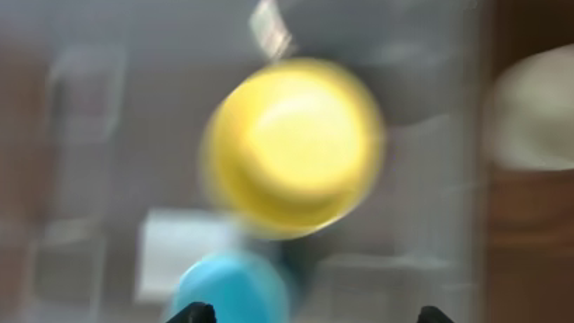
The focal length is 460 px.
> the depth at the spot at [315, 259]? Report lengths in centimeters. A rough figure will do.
37
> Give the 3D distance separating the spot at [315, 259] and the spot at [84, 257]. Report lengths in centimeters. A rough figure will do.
21
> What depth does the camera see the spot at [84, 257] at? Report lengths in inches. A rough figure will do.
17
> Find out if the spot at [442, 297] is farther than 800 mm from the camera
no
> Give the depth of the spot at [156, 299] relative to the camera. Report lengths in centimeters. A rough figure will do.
40
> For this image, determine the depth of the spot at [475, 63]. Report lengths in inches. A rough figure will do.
14
